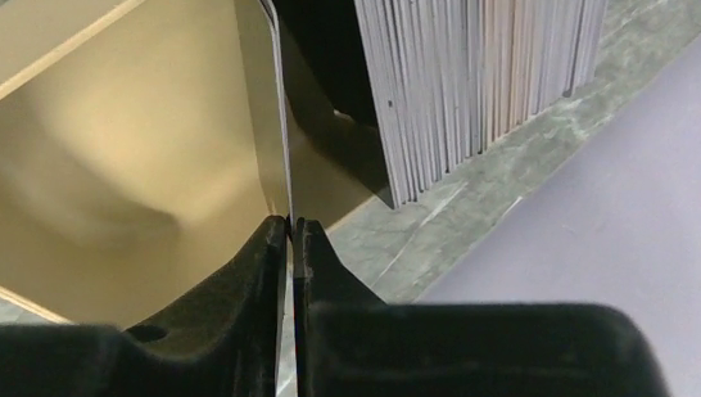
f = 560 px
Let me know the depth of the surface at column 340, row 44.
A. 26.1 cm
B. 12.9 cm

B

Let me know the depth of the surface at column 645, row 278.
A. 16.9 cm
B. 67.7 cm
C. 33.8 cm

C

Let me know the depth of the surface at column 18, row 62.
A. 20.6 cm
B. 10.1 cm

B

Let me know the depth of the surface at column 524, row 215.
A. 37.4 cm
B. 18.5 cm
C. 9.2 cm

A

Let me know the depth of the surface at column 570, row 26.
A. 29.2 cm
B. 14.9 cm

B

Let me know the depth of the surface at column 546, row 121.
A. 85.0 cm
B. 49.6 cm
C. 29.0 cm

C

